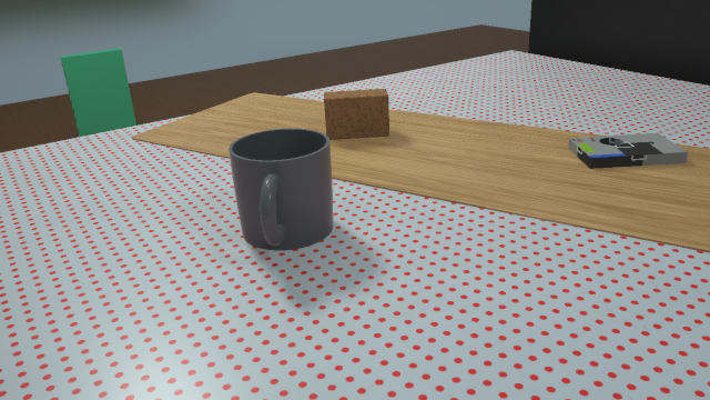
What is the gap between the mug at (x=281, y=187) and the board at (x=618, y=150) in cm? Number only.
24
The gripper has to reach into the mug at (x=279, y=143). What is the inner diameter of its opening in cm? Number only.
7
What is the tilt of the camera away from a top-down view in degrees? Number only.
66
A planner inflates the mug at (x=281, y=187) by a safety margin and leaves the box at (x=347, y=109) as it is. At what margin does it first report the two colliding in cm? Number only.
17
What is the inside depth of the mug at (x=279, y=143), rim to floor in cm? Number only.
6
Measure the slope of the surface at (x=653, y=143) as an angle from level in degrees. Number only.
0
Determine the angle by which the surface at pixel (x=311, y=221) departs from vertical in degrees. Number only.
3
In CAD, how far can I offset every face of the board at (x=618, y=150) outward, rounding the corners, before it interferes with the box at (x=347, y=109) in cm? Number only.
18
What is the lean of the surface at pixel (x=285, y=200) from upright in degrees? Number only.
1
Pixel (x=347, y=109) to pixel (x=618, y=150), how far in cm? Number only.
27
